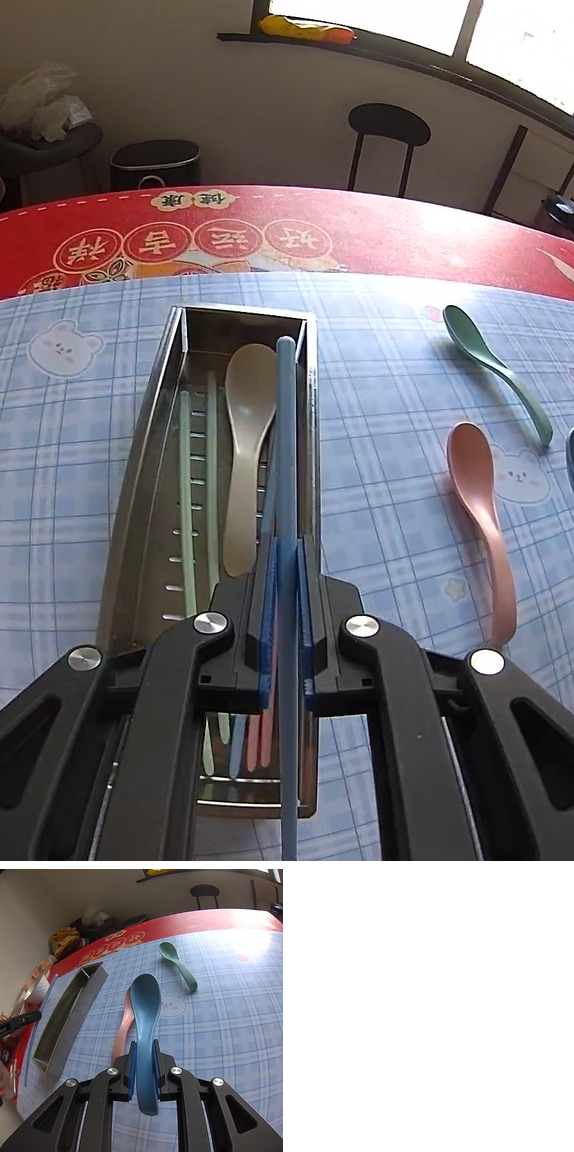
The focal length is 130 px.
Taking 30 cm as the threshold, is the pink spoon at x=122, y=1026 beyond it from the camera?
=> nope
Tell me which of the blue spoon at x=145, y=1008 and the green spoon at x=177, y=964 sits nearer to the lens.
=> blue spoon
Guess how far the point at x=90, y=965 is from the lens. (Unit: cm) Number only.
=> 32.6
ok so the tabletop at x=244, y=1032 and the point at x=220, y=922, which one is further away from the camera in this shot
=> point at x=220, y=922
